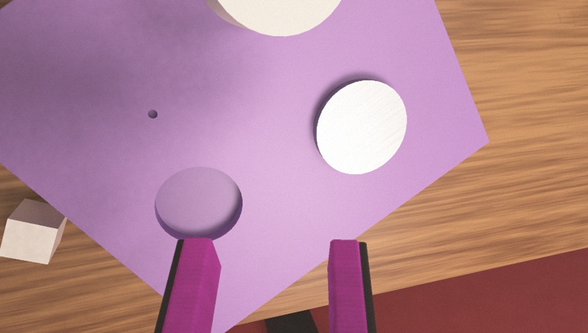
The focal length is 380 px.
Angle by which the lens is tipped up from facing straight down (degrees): 27 degrees
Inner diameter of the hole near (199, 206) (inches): 2 inches
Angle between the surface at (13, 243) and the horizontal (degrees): 0 degrees
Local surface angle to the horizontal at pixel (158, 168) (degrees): 0 degrees
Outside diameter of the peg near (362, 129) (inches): 2 inches
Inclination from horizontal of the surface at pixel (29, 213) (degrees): 90 degrees
